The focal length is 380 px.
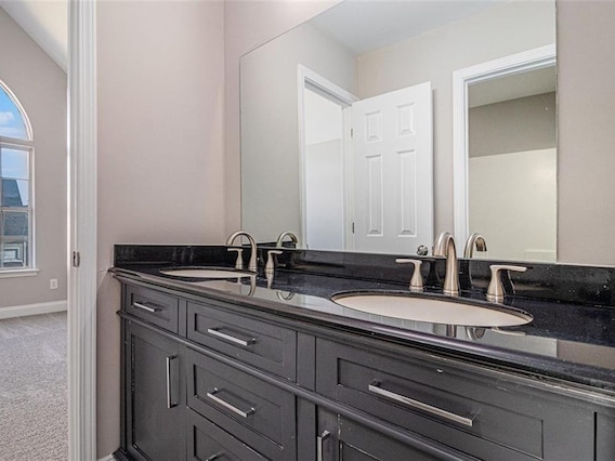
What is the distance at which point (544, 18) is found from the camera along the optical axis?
1.11 m

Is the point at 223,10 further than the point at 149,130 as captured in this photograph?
Yes

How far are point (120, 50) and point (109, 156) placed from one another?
19.9 inches

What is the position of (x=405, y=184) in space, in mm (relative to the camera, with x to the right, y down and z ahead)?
(362, -170, 1421)

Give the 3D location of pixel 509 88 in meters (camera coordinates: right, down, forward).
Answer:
(0.62, -0.44, 1.19)

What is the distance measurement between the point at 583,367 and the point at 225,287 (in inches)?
34.7

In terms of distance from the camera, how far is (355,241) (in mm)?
1555

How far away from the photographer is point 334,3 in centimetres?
165

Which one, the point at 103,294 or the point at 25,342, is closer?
the point at 103,294

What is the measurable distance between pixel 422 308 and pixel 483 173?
0.49 m

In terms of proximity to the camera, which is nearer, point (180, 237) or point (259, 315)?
point (259, 315)

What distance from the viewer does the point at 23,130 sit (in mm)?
4460

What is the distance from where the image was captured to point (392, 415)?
69 cm

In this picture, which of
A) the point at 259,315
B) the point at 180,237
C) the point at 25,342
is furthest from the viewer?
the point at 25,342

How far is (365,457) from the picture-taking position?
741 mm

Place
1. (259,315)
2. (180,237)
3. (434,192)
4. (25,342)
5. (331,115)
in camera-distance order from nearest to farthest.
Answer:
(259,315), (434,192), (331,115), (180,237), (25,342)

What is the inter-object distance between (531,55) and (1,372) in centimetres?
364

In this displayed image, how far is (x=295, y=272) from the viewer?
1707 millimetres

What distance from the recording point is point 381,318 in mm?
731

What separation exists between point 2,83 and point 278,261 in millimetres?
4553

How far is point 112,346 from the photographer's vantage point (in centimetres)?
169

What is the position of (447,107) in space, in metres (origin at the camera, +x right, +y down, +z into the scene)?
(0.48, -0.42, 1.31)

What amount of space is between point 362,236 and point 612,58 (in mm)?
906
